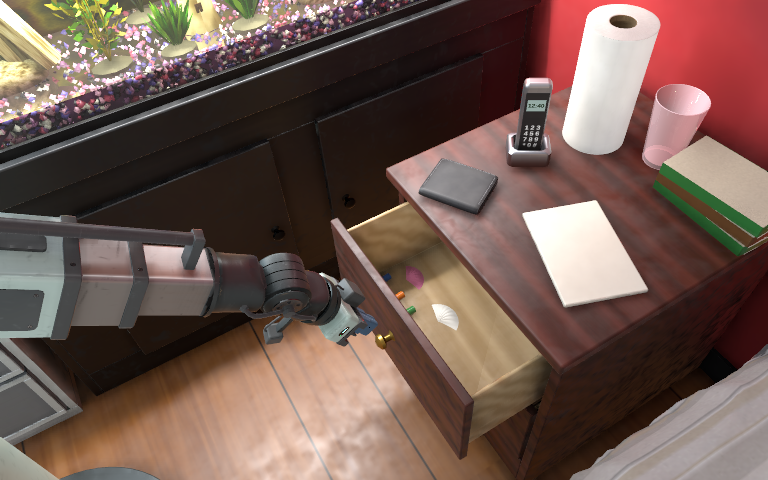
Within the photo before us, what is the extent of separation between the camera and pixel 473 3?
4.028ft

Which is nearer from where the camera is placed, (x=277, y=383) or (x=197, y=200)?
(x=197, y=200)

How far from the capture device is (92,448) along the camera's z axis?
53.33 inches

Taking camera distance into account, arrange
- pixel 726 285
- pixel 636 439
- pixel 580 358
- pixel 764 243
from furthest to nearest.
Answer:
pixel 726 285 > pixel 764 243 > pixel 580 358 > pixel 636 439

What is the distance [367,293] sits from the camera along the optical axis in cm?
104.4

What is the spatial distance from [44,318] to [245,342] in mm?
930

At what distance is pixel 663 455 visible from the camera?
66.5 centimetres

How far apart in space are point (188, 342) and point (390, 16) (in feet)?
2.967

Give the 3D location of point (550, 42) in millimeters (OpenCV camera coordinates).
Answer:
(386, -458, 1389)

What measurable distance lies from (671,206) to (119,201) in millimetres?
966

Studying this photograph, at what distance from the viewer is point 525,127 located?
3.365 ft

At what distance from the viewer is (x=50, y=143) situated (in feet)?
3.214

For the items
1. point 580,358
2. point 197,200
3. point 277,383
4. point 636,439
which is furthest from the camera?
point 277,383

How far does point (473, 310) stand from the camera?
1142 millimetres

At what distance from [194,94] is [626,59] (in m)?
0.722

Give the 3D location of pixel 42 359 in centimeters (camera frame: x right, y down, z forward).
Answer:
(-74.1, 25.9, 130.0)

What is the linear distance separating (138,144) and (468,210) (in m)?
0.583

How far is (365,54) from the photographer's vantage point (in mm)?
1171

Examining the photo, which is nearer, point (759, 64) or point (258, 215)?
point (759, 64)

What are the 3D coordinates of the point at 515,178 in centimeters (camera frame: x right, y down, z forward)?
(23.2, -10.9, 105.9)

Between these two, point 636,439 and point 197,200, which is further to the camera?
point 197,200

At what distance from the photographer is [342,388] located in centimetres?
141.6

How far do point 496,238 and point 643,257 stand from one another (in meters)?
0.227
